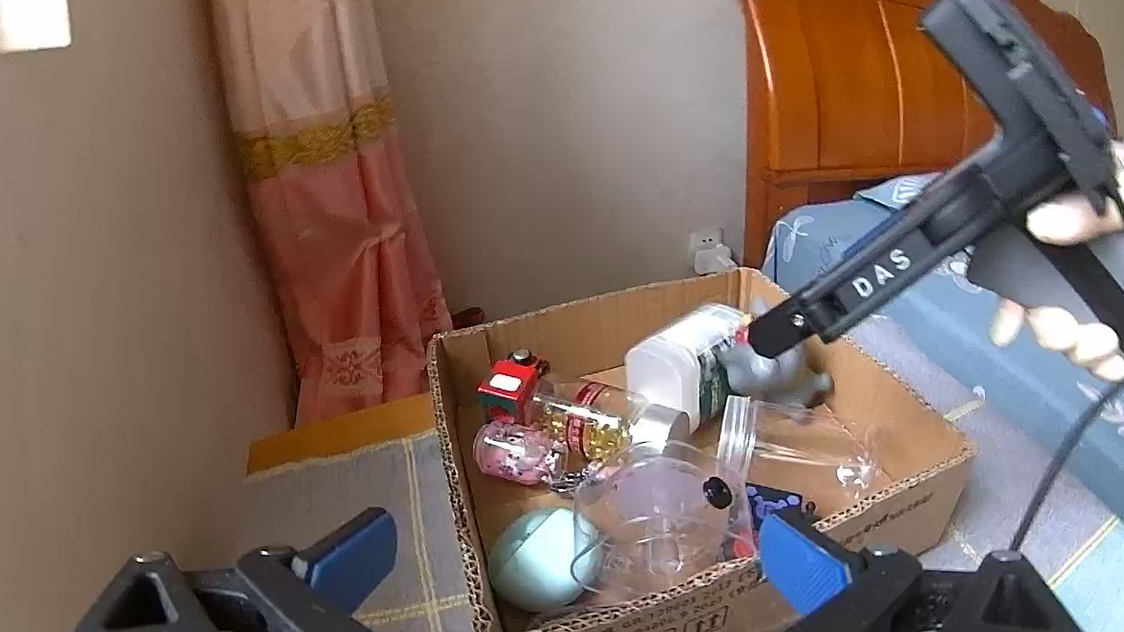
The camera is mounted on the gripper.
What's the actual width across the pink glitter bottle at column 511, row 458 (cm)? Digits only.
3.3
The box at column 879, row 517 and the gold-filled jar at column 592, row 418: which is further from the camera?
gold-filled jar
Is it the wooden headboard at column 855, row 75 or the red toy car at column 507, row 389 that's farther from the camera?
wooden headboard
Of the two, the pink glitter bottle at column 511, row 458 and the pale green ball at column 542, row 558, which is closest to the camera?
pale green ball
